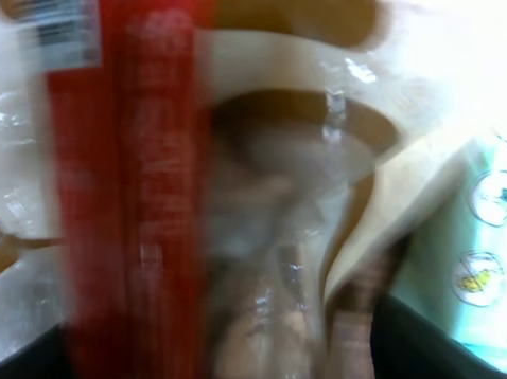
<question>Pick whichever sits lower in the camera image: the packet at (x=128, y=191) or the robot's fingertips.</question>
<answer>the robot's fingertips</answer>
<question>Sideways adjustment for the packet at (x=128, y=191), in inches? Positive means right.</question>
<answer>-0.7</answer>
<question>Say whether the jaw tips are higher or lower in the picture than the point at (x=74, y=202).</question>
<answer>lower</answer>
